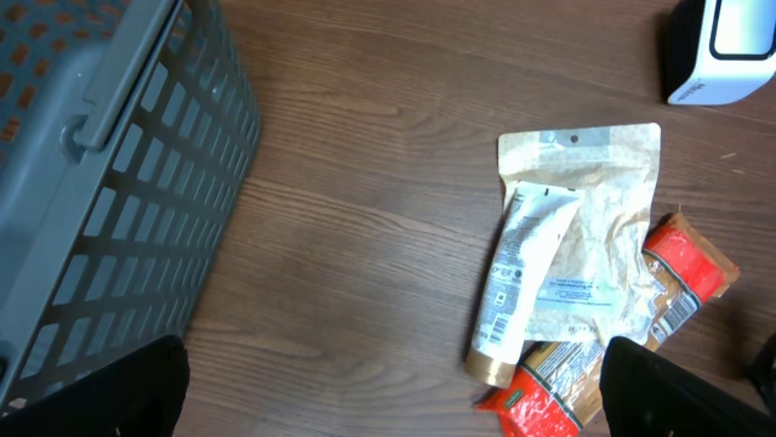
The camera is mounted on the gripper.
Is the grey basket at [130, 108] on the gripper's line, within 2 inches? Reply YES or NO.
NO
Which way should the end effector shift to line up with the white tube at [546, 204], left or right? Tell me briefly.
Right, I think.
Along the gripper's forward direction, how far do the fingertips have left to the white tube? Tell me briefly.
The white tube: 12.0 inches.
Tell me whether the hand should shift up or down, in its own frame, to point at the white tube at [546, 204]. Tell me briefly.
Shift down.
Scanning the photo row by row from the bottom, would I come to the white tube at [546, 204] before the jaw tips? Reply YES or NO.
NO.
